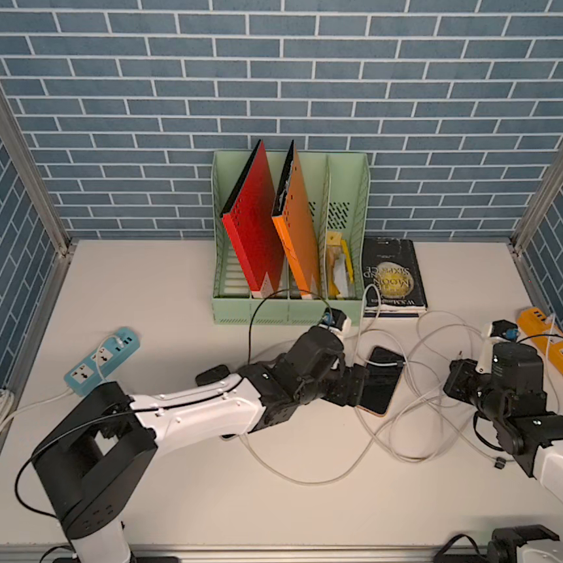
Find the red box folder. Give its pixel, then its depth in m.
(251, 221), 0.860 m
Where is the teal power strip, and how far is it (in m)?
(84, 376), 0.955 m
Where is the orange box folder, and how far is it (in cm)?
(293, 219), 89.3 cm
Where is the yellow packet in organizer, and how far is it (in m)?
(339, 269), 1.118 m
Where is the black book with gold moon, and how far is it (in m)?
(390, 265), 1.151 m
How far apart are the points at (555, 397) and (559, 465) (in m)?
0.470
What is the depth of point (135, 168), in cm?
110.5
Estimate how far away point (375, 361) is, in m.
0.999
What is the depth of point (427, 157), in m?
1.081
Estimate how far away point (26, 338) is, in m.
1.102
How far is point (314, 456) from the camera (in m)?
0.882
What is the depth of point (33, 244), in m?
1.131
